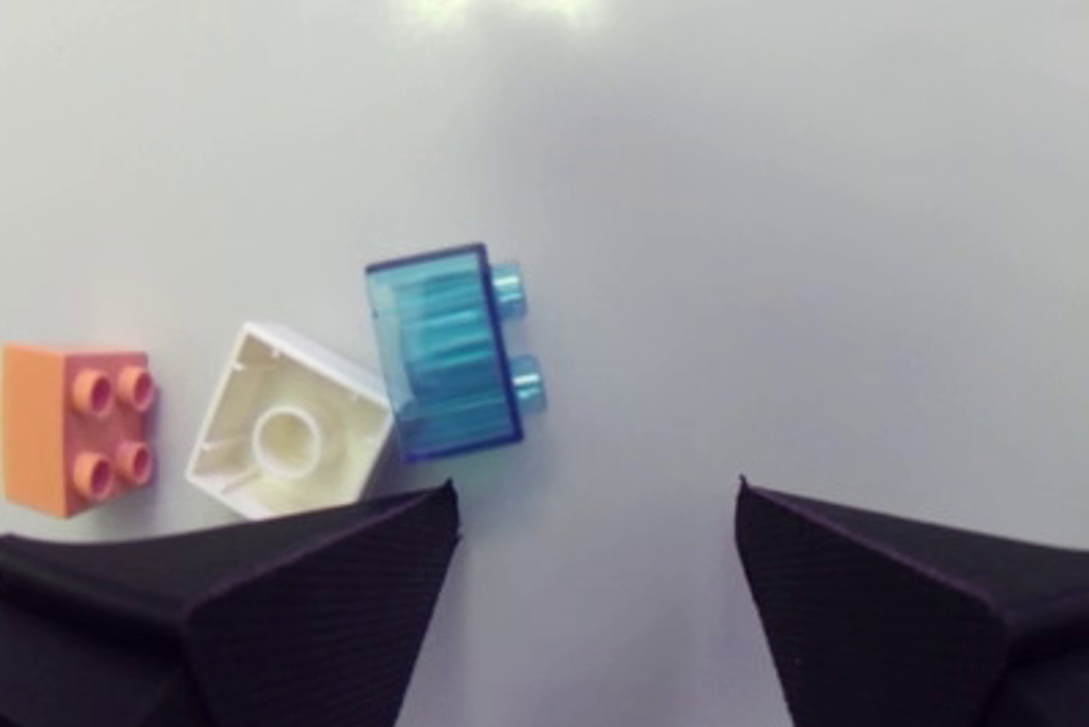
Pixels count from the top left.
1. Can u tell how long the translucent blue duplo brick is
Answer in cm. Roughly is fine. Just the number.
3
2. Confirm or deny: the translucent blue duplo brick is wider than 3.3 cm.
No
